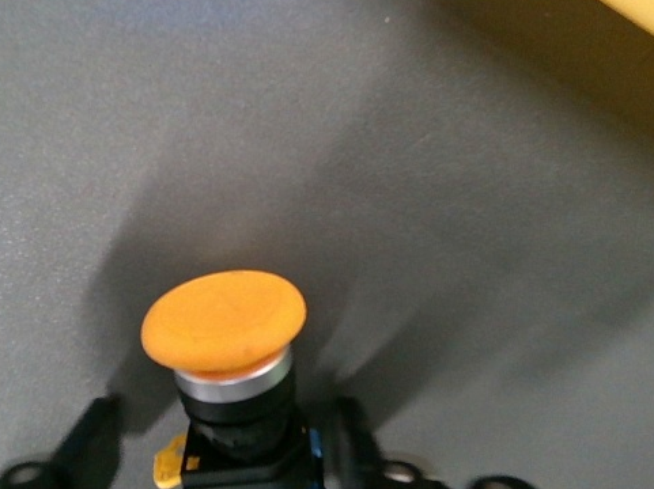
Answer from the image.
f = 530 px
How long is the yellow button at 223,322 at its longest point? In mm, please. ~39 millimeters
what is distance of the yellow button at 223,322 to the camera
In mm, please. ~119 millimeters
